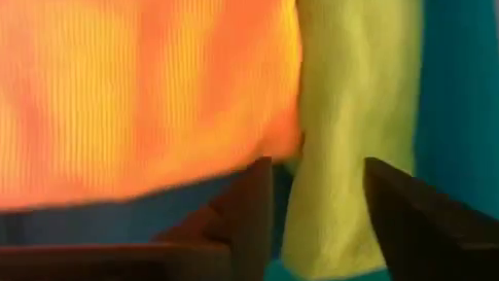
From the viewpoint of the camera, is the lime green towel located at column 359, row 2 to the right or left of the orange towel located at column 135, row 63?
right
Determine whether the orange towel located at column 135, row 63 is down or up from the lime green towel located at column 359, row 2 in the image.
down
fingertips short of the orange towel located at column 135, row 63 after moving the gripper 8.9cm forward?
no
